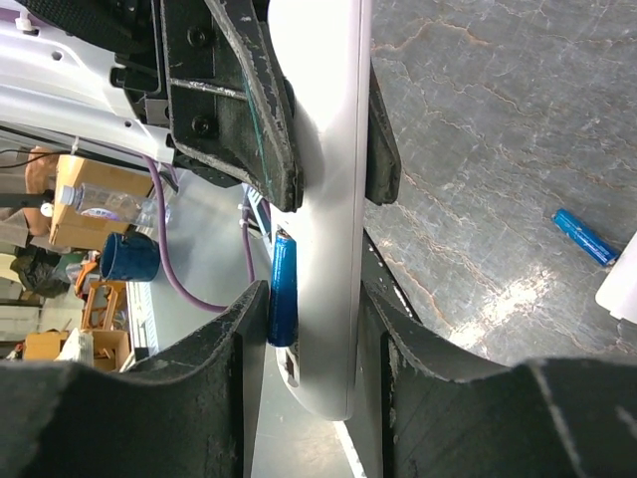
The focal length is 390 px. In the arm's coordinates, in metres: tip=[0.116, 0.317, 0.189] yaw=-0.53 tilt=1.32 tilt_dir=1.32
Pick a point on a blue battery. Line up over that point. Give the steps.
Blue battery: pixel (584, 238)
Spot straight below the gripper: (504, 317)
Gap right in the image ≈ 0.059 m
Gap up in the image ≈ 0.040 m
Image right, in the arm's axes = (cos(yaw), sin(yaw)) = (cos(-0.53), sin(-0.53)) = (0.863, -0.506)
Image up, in the arm's axes = (-sin(yaw), cos(yaw)) = (0.506, 0.863)
Move = gap right × image right + gap up × image up = 0.059 × (0.863, -0.506) + 0.040 × (0.506, 0.863) = (0.071, 0.005) m
Goal = tip + move = (0.116, 0.317) + (0.071, 0.005) = (0.187, 0.322) m
Distance to move = √(0.071² + 0.005²) = 0.071 m
Already lined up (within 0.02 m)? 0.071 ≥ 0.02, so no
